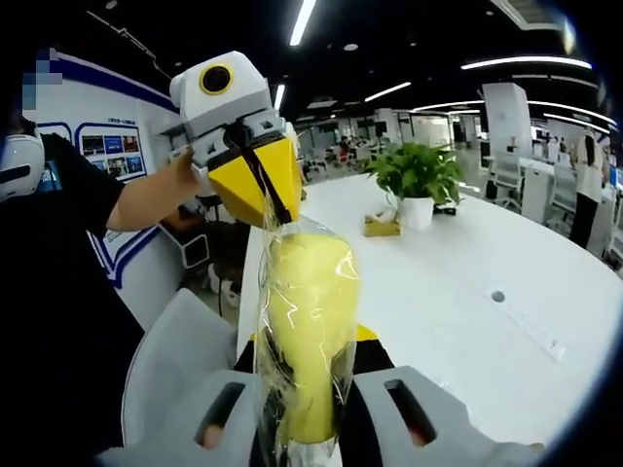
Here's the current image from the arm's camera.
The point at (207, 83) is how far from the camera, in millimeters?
about 117 mm

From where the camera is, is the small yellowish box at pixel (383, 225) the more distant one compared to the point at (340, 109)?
no

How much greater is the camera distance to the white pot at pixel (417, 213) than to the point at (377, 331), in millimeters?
about 299 mm

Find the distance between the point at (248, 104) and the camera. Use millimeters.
about 143 mm

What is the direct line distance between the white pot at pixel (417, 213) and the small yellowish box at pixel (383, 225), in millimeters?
about 134 mm

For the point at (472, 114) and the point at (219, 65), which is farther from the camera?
the point at (472, 114)

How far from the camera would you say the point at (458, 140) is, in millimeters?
about 4096 mm

